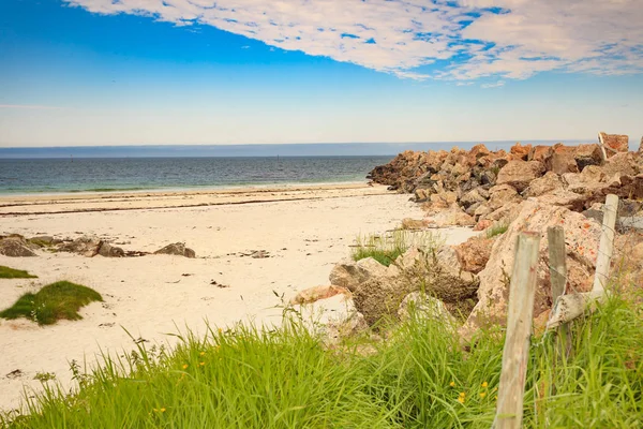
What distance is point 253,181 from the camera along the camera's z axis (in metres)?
63.0

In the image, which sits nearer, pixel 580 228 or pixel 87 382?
pixel 87 382

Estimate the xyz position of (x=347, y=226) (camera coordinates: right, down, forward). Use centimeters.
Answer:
(114, 54, 2038)

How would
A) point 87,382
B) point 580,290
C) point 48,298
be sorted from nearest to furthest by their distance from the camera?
point 87,382, point 580,290, point 48,298

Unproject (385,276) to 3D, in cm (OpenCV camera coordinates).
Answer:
(107, 104, 788)

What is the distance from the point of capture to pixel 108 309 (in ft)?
35.7

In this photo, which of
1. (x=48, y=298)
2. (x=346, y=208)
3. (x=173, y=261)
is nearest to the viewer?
(x=48, y=298)

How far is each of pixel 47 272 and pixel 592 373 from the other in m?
14.4

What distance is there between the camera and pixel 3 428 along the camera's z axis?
4.14 meters

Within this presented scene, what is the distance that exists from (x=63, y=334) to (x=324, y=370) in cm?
757

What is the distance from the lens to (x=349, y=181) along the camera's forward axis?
64.2 meters

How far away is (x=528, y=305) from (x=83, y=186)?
201 ft

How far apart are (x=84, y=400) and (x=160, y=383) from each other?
2.35ft

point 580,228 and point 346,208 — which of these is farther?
point 346,208

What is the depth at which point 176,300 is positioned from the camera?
37.0ft

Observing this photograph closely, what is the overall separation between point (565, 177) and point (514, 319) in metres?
16.0

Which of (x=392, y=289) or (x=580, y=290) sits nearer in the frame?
(x=580, y=290)

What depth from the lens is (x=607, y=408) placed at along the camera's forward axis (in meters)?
2.79

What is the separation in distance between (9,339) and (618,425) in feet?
33.2

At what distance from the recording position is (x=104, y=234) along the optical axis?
2097 cm

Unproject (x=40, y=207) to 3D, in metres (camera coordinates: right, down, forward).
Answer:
(-19.49, -0.48, 32.38)

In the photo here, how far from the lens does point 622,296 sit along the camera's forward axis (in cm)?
403

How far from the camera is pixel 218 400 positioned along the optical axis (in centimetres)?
356
